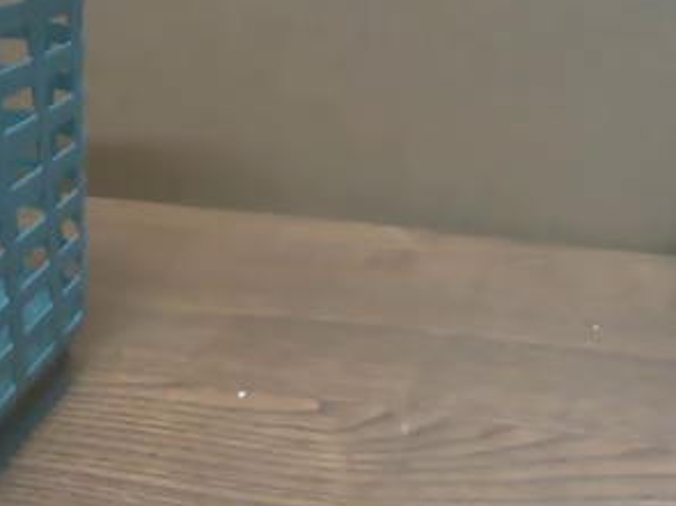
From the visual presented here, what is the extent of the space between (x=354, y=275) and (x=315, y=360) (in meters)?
0.117

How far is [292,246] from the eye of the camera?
1.930 feet

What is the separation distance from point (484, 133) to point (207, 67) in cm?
23.3

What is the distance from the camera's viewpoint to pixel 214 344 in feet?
1.486

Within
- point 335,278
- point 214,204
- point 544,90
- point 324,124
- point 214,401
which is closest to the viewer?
point 214,401

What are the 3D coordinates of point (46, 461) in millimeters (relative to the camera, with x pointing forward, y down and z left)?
(352, 100, 140)

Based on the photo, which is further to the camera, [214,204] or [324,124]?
[214,204]

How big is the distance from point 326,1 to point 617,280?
1.002ft

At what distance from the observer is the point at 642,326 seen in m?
0.489

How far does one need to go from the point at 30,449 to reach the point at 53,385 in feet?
0.179

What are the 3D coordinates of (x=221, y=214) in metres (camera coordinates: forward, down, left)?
(0.648, -0.032, 0.100)

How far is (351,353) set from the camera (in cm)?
45.0

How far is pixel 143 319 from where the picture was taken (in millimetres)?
479

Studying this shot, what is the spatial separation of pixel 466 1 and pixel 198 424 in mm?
369

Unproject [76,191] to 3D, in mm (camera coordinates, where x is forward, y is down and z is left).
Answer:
(361, -29, 125)

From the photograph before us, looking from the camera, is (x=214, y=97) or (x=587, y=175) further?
(x=214, y=97)

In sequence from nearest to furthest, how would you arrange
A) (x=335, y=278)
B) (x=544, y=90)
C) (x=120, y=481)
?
(x=120, y=481)
(x=335, y=278)
(x=544, y=90)

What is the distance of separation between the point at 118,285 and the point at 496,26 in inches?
13.14

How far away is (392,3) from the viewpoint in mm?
576

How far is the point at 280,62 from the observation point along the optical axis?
0.613 metres

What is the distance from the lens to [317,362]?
1.444 feet

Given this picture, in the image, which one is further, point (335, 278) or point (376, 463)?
point (335, 278)

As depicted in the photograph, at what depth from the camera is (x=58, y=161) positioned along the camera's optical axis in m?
0.339
